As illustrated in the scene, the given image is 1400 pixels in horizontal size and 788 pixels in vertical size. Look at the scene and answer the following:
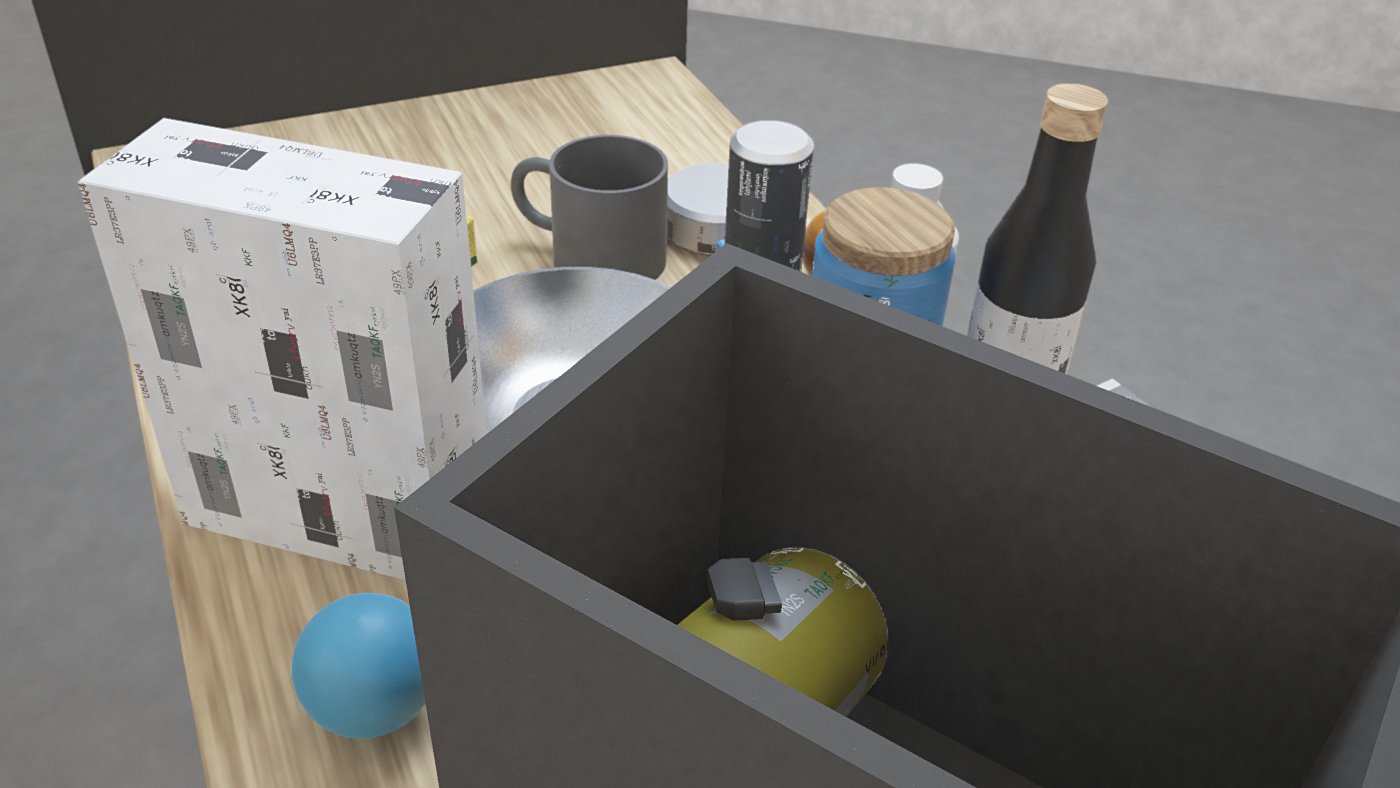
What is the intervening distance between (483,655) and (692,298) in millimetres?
166

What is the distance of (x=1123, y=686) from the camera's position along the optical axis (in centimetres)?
53.7

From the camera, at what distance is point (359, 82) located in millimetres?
1098

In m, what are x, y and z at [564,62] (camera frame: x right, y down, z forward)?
(-0.123, -0.300, 1.167)

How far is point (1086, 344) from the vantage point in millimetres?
2351

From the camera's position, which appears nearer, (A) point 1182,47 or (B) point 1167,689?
(B) point 1167,689

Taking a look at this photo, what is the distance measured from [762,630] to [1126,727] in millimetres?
175

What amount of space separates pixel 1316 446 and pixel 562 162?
169.4 cm

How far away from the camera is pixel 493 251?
37.09 inches

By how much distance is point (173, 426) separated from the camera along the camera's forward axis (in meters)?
0.666

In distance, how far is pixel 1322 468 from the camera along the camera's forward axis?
2106mm

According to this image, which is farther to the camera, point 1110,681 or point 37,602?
point 37,602

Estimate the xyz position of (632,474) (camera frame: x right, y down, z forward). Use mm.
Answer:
(-28, 33, 531)

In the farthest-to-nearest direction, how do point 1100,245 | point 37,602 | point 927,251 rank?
point 1100,245 > point 37,602 > point 927,251

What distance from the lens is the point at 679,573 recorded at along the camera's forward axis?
0.614 meters

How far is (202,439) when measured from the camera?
2.184ft

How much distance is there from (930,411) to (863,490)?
61mm
